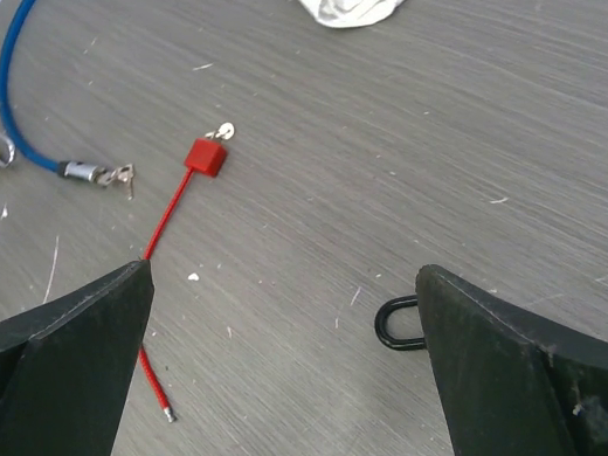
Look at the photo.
Operator: Give me the direct distance from the spot at pixel column 153, row 254 to the spot at pixel column 359, row 352. [mm] Digits only.
Robot: 222
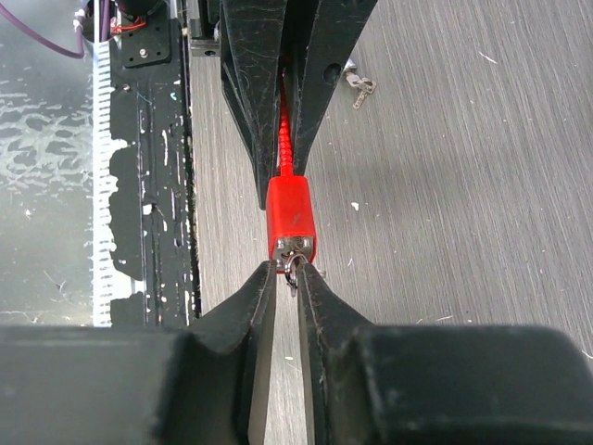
Operator: Give me the direct distance from the spot at pixel column 328, row 175 to the spot at pixel column 346, row 169. [mm] Digits only.
Robot: 22
